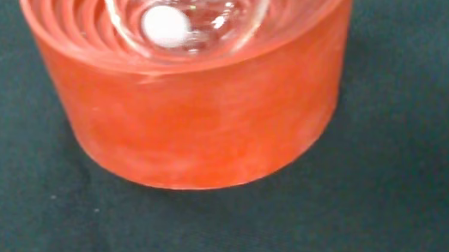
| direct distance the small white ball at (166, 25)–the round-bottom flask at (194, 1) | 0.01m. |
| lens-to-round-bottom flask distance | 0.15m. |
